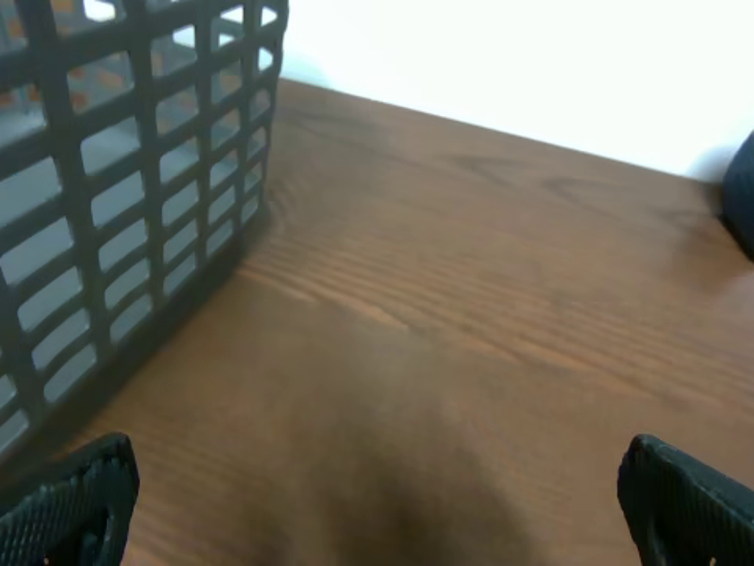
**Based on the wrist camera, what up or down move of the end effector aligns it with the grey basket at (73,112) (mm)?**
51 up

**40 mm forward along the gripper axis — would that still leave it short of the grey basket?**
Yes.

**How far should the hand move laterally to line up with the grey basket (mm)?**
91 left

